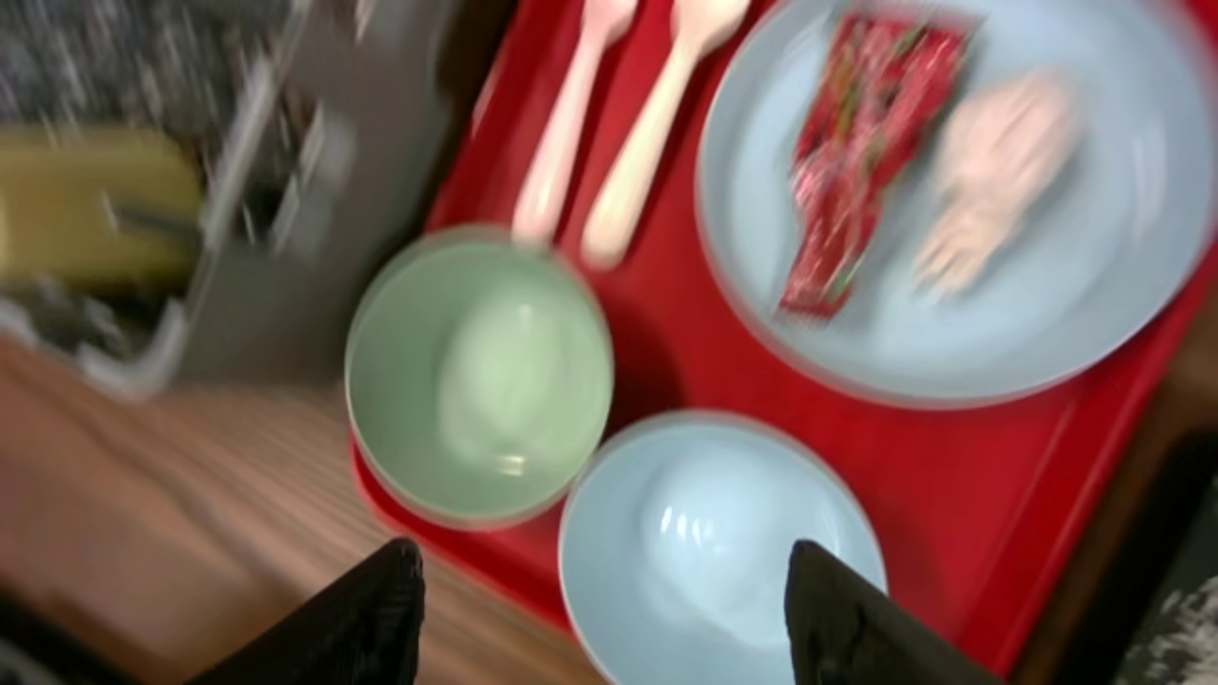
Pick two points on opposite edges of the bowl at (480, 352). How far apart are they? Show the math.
Real size ~ 11.9 cm
Edge pixels: (405, 504), (545, 258)
Size in the image = sqrt((545 - 405)**2 + (504 - 258)**2) = 283 px
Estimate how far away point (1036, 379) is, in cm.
23.3
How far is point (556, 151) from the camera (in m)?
0.291
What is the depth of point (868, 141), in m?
0.255
